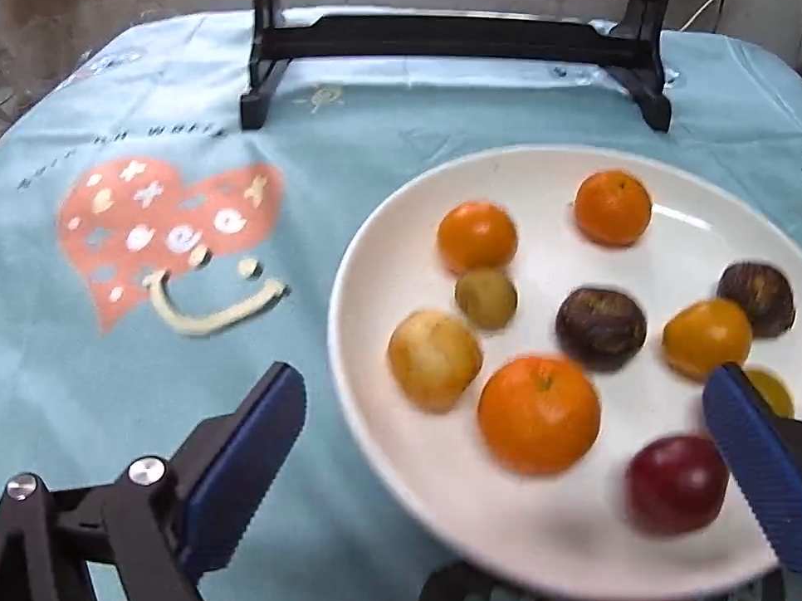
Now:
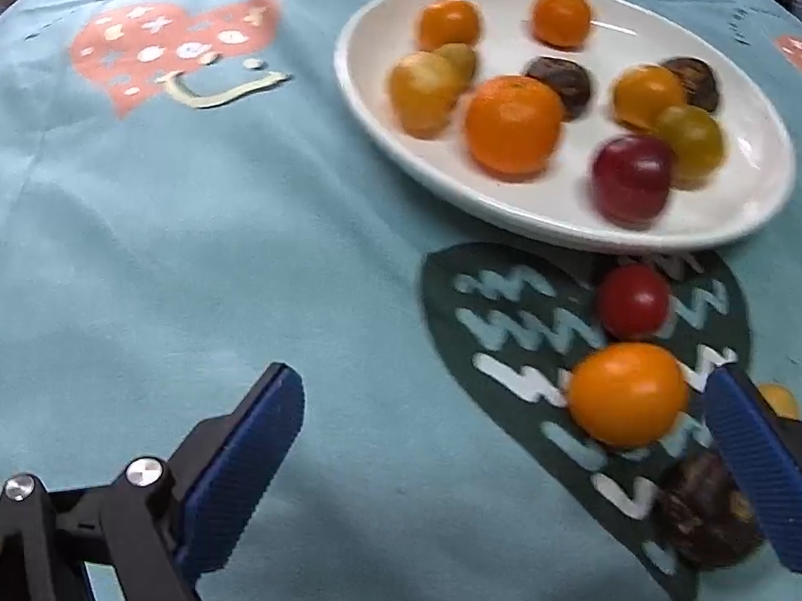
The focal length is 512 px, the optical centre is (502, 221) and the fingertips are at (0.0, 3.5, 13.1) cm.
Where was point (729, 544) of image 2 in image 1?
out of view
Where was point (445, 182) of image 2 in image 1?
[445, 531]
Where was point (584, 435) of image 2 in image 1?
out of view
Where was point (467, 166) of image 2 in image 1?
[482, 459]
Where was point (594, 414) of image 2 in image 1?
out of view
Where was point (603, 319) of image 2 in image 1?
out of view
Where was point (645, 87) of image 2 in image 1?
[704, 334]
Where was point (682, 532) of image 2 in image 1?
out of view
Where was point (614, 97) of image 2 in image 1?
[667, 337]
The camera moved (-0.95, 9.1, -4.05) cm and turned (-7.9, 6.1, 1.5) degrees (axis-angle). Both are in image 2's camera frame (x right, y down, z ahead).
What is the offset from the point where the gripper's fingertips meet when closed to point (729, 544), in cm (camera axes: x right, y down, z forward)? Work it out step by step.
Match in image 1: out of view, so can't triangulate
Depth ~ 12.3 cm
Right of the camera ~ 7.0 cm
Down from the camera ~ 9.9 cm
Offset = (right, down, depth) - fingertips = (7.0, 9.9, 12.3) - (0.0, 3.5, 13.1) = (7.0, 6.4, -0.8) cm
Between the fingers? no
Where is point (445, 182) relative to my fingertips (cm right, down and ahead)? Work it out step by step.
Match in image 1: (445, 531)
Lens distortion: too large to triangulate
Depth ~ 18.3 cm
Right of the camera = (x - centre x) * depth / focal length = (445 - 502) * 18.3 / 512 = -2.0 cm
Down from the camera = (y - centre y) * depth / focal length = (182 - 221) * 18.3 / 512 = -1.4 cm
Offset = (right, down, depth) - fingertips = (-2.0, -1.4, 18.3) - (0.0, 3.5, 13.1) = (-2.0, -4.9, 5.2) cm
Between the fingers? no
